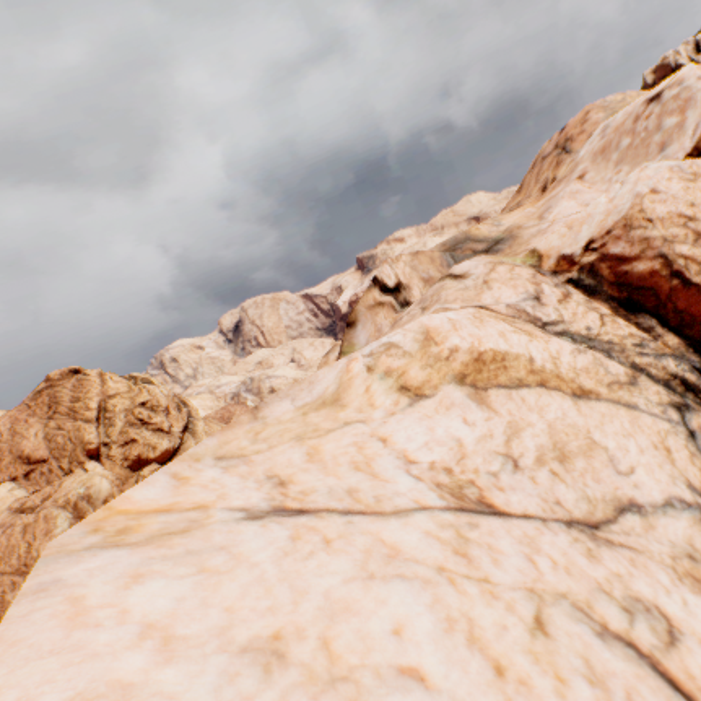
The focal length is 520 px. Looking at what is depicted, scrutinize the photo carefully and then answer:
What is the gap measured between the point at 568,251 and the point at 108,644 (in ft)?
42.8

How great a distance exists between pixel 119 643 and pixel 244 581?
1016 mm

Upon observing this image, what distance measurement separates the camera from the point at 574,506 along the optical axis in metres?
7.03

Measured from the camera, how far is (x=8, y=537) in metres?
49.2

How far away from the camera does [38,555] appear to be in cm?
4893

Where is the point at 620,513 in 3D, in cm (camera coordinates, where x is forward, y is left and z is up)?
(710, -393, -236)

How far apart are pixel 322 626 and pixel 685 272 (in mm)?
11375

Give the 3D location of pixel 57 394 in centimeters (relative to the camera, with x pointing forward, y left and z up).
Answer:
(6315, 3281, -511)

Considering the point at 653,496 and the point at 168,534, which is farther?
the point at 653,496

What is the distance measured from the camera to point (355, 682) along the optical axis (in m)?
3.52

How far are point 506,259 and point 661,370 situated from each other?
5171 mm

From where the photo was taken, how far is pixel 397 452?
749 centimetres

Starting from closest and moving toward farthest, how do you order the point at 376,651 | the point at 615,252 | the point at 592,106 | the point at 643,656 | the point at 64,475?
1. the point at 376,651
2. the point at 643,656
3. the point at 615,252
4. the point at 592,106
5. the point at 64,475

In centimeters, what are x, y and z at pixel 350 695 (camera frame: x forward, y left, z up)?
(342, -2, -230)

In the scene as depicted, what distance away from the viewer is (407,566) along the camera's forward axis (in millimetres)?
4873

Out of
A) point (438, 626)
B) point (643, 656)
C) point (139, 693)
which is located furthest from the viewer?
point (643, 656)

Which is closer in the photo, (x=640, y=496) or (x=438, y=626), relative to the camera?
(x=438, y=626)

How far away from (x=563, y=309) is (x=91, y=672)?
11201 mm

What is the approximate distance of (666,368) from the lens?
1114 centimetres

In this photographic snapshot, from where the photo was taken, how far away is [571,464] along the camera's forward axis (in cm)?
775

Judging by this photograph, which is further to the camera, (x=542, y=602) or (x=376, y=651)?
(x=542, y=602)

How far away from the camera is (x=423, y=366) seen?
9.04m

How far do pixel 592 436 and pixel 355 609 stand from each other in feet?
19.4
